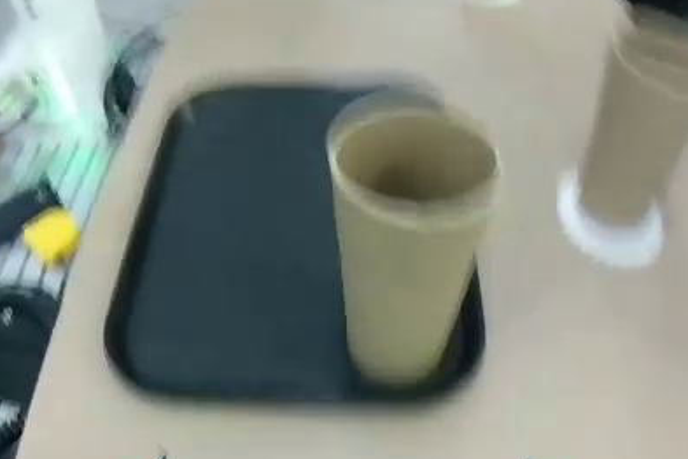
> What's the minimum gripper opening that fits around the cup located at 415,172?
75 mm
